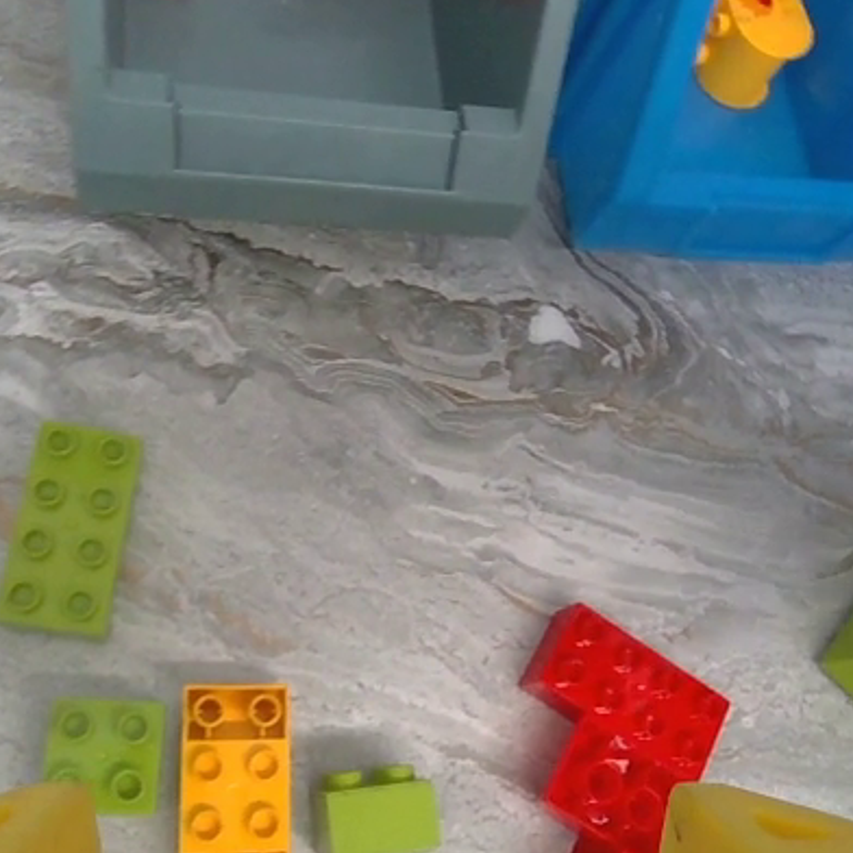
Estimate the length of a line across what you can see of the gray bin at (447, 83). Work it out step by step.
Actual span: about 15.1 cm
Edges: (72, 110), (553, 110)
Span in the image = 553 - 72 = 481 px
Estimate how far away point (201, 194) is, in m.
0.278
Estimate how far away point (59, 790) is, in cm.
8.5
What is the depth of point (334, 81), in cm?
34.5
